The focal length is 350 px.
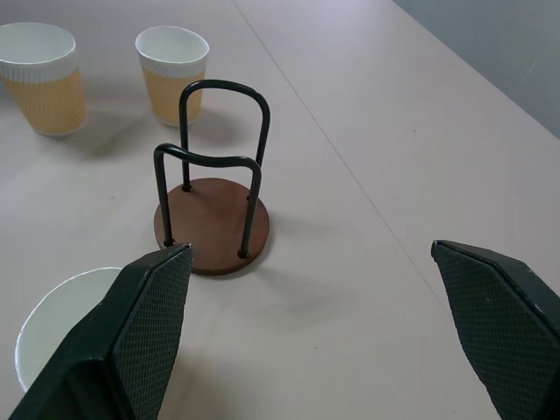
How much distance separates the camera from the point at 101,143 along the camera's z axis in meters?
0.36

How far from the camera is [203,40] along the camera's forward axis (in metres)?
0.36

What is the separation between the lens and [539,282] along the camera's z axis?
0.234 feet

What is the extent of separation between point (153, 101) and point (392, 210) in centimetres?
28.7

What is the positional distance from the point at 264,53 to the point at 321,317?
1.394ft

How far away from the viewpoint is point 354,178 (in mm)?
404

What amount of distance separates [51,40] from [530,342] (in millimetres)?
400

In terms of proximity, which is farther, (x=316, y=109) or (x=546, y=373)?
(x=316, y=109)

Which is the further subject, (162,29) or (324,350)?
(162,29)

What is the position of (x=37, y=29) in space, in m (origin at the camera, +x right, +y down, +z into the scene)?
(-0.222, -0.170, 0.316)

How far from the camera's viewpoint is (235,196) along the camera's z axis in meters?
0.34

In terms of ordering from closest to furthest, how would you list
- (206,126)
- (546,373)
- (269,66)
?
(546,373) → (206,126) → (269,66)

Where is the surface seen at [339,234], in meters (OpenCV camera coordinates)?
(0.061, 0.022, 0.347)

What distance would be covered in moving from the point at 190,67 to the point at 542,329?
1.149 ft

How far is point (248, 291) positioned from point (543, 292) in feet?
0.79

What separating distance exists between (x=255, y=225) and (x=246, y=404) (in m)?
0.15

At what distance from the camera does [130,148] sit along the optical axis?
363 mm

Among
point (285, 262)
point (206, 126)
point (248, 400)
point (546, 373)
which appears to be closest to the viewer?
point (546, 373)

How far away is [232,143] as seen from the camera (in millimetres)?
401

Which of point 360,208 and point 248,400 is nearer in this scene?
point 248,400

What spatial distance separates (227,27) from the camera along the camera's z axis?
1.888 feet

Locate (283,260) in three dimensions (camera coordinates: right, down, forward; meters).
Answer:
(0.005, 0.043, 0.315)

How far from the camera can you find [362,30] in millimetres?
682
